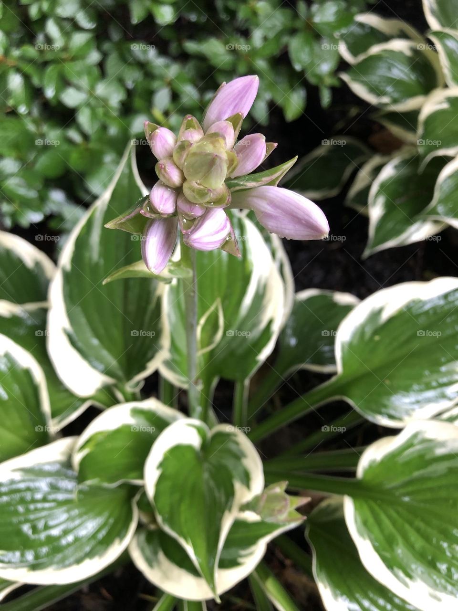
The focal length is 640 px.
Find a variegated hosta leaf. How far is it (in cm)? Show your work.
Location: (107, 310)
Endpoints: (92, 393), (127, 151)
Span in pixels = √((127 − 92)² + (393 − 151)²) = 245 px
True span ≈ 14.7 cm
Depth = focal length × true span / span in pixels = 640 × 14.7 / 245 = 38.4 cm
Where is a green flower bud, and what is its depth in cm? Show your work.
Location: (207, 162)
Endpoints: (202, 184), (213, 134)
Span in pixels = √((213 − 202)² + (184 − 134)²) = 51 px
True span ≈ 1.7 cm
Depth = focal length × true span / span in pixels = 640 × 1.7 / 51 = 21.3 cm
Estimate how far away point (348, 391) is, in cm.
40.2
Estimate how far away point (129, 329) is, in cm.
39.1
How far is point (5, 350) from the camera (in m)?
0.36
